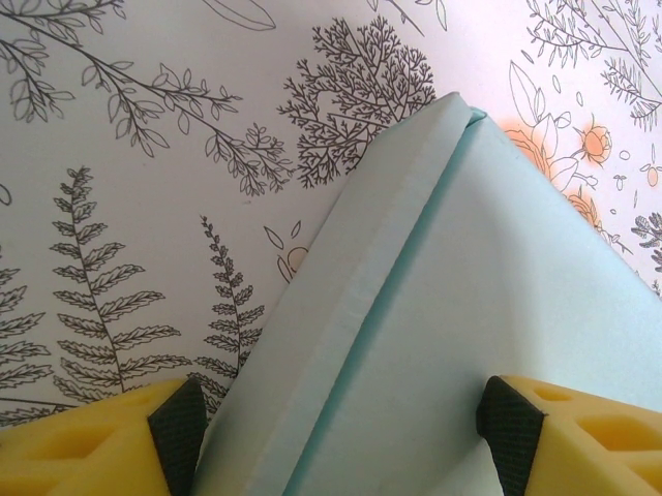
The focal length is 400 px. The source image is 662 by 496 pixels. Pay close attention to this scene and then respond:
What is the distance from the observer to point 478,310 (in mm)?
88

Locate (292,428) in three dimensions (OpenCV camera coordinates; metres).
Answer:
(-0.007, 0.032, 0.071)

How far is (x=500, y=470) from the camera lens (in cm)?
8.5

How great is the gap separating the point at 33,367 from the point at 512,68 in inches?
6.81

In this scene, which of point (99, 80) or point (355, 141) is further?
point (355, 141)

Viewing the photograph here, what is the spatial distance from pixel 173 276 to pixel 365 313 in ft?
0.166

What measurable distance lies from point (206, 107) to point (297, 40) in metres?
0.033

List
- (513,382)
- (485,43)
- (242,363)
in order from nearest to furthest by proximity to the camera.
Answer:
(513,382), (242,363), (485,43)

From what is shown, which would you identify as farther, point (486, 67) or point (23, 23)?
point (486, 67)

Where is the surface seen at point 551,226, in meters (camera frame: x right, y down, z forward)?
(0.052, -0.005, 0.095)

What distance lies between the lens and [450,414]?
0.286 ft

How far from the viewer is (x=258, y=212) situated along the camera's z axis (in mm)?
107

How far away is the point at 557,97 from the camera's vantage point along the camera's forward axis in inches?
6.36

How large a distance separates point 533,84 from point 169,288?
0.492 feet

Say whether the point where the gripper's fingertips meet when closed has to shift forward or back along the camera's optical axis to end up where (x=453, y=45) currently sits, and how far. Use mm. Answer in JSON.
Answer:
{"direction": "forward", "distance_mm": 43}

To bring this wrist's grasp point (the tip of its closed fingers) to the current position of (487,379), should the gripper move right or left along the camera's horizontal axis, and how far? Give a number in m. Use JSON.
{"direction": "right", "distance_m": 0.033}

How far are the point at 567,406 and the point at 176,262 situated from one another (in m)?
0.089

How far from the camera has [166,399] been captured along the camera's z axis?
0.078m

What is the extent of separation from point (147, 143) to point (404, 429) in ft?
0.283

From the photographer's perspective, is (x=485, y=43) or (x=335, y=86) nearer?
(x=335, y=86)

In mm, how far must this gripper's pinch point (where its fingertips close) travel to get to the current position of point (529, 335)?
46

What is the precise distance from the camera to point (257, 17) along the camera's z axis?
0.347ft

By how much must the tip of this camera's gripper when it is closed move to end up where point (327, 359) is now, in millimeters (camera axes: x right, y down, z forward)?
(-3, -14, -20)

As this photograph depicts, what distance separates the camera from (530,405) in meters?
0.072

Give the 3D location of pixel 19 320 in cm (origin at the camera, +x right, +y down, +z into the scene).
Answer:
(-6.7, 1.5, 8.4)

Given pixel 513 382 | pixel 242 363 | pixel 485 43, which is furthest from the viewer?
pixel 485 43

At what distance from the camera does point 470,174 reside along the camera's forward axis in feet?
0.279
